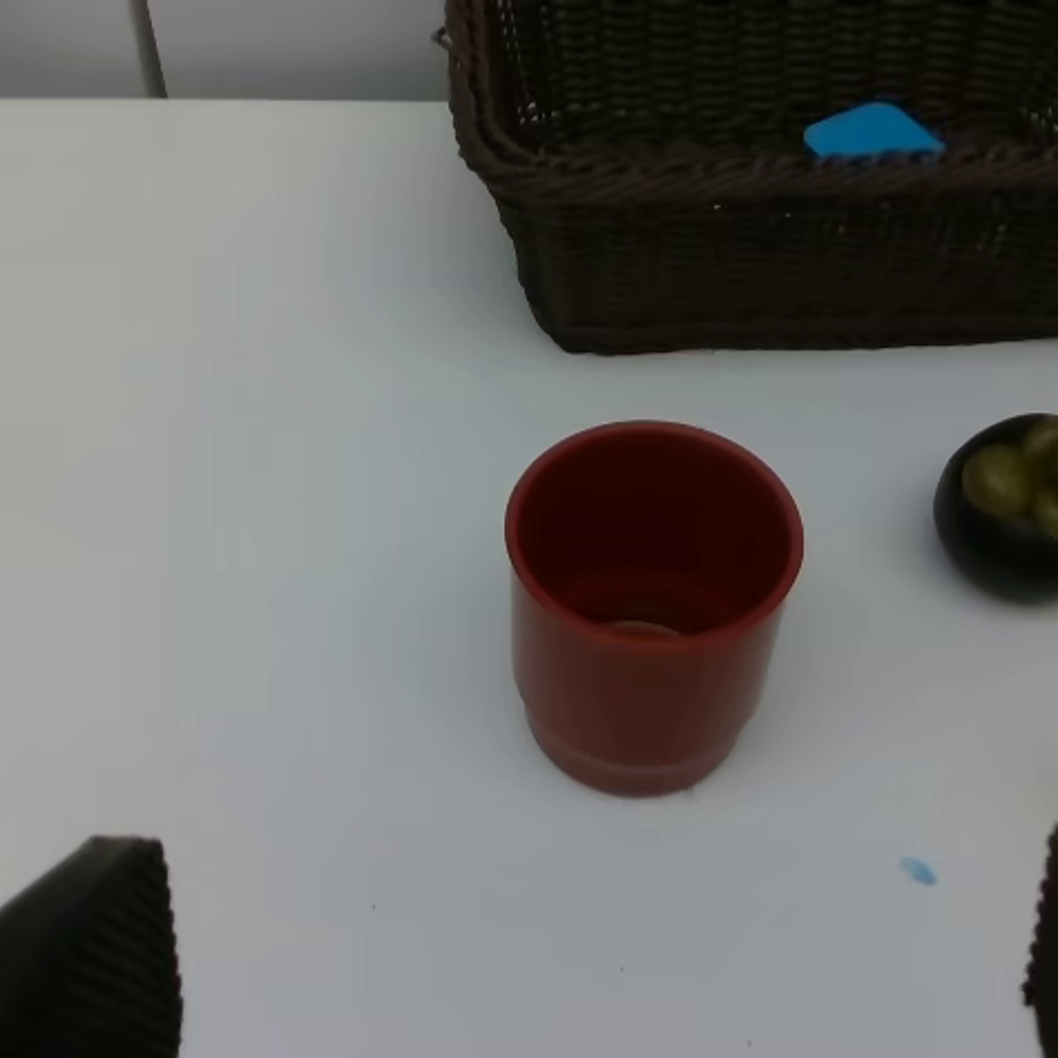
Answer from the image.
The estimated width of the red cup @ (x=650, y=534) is 75 mm.
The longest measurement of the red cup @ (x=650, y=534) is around 117 mm.
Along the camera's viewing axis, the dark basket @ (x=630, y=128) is 651 mm out.
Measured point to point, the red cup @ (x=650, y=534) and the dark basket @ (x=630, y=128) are 288 mm apart.
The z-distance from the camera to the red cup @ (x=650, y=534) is 437 mm.
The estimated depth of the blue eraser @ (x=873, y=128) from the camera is 607 mm.
